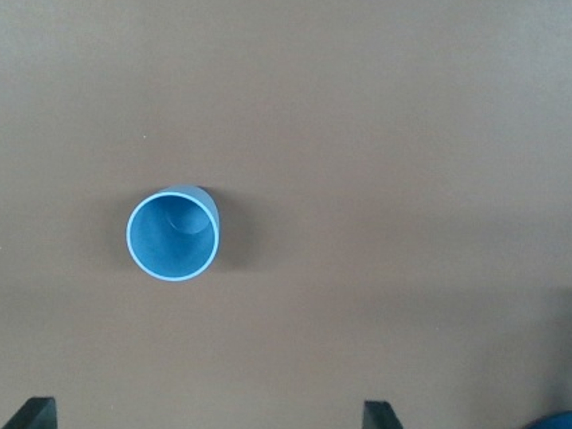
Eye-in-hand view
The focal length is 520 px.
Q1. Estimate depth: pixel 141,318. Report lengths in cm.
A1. 56.4 centimetres

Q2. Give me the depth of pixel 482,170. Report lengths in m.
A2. 0.543 metres

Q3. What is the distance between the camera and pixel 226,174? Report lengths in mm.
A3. 533 millimetres

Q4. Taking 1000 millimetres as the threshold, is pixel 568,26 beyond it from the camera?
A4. No

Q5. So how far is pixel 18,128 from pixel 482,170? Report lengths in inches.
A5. 18.7 inches

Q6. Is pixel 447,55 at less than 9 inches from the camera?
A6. No

